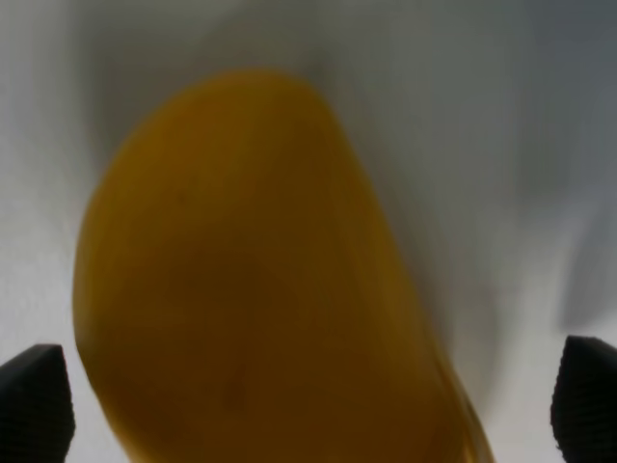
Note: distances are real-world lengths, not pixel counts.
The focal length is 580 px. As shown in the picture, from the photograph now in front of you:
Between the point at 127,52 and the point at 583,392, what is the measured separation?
0.105 meters

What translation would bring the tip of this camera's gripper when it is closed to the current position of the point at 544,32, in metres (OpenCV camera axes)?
(0.037, -0.067, -0.016)

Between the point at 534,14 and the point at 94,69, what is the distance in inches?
3.09

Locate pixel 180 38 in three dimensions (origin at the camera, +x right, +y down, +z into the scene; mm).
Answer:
(-23, -35, 105)

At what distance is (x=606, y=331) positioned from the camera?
0.127 m

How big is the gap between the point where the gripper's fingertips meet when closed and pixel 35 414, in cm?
5.4

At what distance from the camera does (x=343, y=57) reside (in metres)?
0.106

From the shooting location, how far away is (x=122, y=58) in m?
0.105

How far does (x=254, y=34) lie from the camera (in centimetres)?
10.5

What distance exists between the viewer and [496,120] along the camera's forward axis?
110 mm

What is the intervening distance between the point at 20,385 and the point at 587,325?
112mm

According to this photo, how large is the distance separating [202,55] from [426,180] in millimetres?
49

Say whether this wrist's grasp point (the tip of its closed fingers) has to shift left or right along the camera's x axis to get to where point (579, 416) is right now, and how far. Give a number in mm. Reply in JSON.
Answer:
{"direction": "right", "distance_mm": 48}

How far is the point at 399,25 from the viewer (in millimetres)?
103

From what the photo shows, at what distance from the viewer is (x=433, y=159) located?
0.371 ft

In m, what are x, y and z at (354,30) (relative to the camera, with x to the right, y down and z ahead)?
(0.009, -0.036, 0.104)

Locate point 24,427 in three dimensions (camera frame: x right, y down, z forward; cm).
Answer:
(-4.6, 3.1, 9.5)

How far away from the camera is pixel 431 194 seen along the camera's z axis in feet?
0.379

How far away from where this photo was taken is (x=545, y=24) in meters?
0.103

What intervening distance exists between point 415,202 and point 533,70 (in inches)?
1.25
